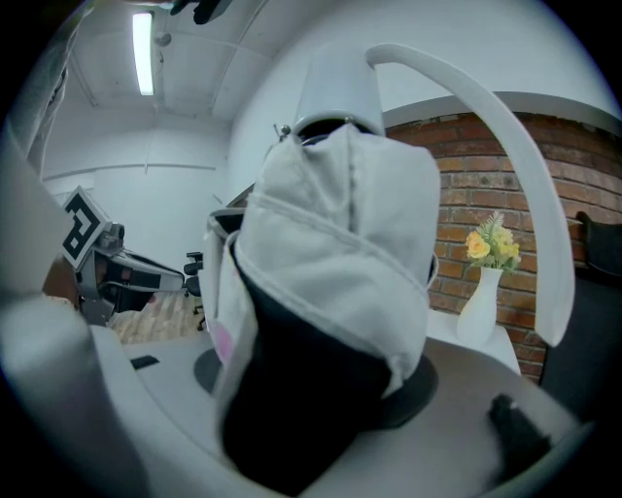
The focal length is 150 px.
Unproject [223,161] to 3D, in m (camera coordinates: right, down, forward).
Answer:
(-1.700, -1.654, 2.307)

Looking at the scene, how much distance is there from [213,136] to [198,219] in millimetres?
1582

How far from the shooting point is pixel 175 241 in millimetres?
1955

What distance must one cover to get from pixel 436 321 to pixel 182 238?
315.1 cm

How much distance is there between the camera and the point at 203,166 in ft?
6.834

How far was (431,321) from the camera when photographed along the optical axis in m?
0.363

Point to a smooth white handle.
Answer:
(536, 194)

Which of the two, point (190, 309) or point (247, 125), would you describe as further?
point (190, 309)

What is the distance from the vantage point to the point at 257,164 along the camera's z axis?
3.829 ft

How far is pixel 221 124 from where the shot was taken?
2035mm

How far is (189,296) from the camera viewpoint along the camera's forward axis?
77.17 inches

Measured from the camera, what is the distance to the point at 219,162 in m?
2.263

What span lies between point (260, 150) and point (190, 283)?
5.054 ft

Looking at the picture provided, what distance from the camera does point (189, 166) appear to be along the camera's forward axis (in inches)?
74.84

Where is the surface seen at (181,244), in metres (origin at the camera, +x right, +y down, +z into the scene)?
(-2.254, -0.071, 2.034)

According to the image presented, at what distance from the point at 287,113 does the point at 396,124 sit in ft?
2.438

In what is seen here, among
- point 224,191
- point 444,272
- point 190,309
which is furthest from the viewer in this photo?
point 224,191

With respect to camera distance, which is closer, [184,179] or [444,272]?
[444,272]
